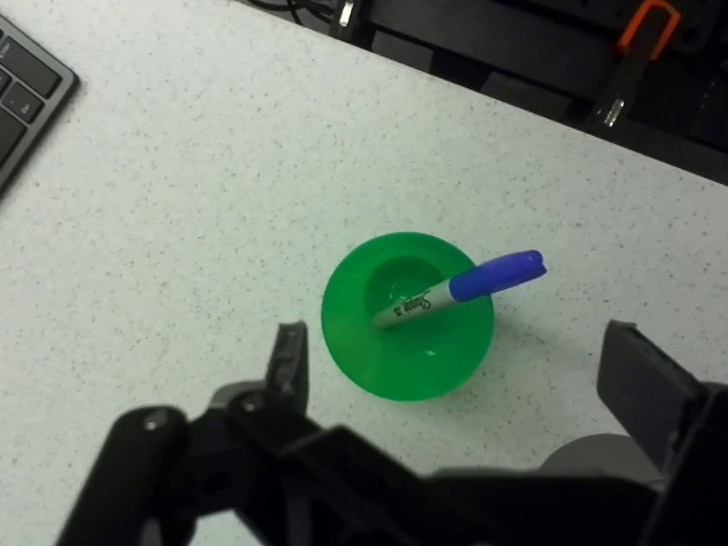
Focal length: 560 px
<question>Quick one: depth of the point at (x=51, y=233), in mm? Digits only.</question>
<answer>343</answer>
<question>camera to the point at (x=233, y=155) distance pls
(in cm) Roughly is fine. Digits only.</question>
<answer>33</answer>
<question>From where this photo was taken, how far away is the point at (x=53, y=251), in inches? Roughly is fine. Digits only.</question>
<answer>14</answer>
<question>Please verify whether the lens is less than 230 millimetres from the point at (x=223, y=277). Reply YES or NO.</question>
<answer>NO</answer>
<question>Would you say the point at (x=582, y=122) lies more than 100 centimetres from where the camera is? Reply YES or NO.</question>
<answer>NO</answer>
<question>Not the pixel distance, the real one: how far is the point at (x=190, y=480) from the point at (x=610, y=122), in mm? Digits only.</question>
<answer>368</answer>
